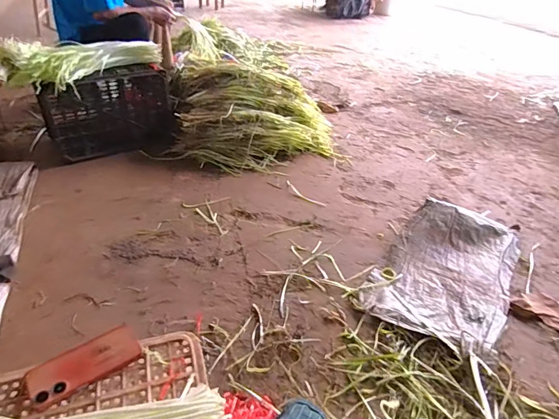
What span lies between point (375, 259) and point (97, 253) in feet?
2.78

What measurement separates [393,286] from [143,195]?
0.92 metres

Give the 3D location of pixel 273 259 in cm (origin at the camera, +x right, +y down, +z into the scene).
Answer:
(-1.9, 15.8, 123.4)

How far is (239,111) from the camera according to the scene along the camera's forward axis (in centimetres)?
175.0

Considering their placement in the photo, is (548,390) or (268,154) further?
(268,154)

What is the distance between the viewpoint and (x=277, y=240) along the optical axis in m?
1.31

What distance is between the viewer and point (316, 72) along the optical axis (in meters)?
2.74

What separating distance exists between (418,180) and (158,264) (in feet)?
3.58

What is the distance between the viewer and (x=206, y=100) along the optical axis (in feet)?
5.79

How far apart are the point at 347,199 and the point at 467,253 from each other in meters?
0.46

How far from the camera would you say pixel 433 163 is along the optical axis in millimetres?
1750

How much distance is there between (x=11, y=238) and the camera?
126.4 centimetres

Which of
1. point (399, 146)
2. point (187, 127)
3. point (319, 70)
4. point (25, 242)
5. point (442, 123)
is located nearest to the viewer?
point (25, 242)

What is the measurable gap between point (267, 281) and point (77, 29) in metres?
1.45

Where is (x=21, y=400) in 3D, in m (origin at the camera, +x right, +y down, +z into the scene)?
(-0.392, 0.291, 0.613)

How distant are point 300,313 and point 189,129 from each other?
97.7cm

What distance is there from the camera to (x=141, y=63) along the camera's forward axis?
1.69 metres

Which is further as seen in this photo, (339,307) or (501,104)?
(501,104)

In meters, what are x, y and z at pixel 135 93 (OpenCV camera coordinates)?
(-0.598, -0.480, 1.652)

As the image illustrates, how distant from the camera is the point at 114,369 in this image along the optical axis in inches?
25.32

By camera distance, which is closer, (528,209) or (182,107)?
(528,209)

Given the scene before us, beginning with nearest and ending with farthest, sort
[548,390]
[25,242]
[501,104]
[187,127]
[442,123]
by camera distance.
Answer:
[548,390]
[25,242]
[187,127]
[442,123]
[501,104]

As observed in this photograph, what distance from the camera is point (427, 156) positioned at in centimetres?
179.7
